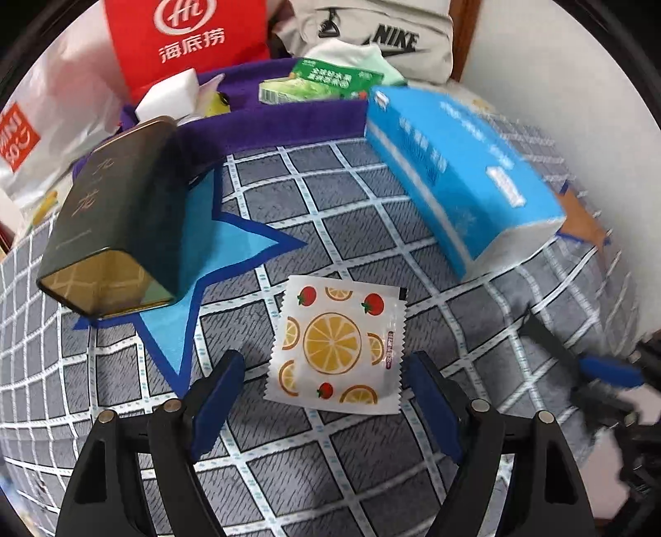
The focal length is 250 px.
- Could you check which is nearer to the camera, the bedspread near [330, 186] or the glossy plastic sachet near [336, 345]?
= glossy plastic sachet
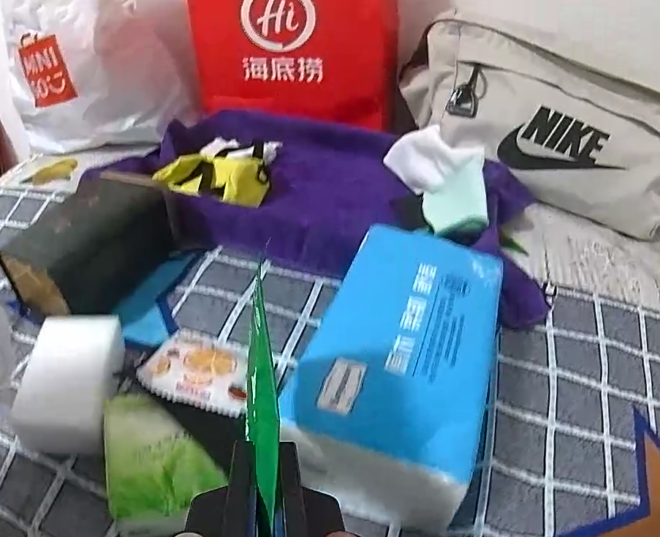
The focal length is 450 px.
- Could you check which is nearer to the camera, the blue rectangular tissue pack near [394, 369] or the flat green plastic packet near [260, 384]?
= flat green plastic packet
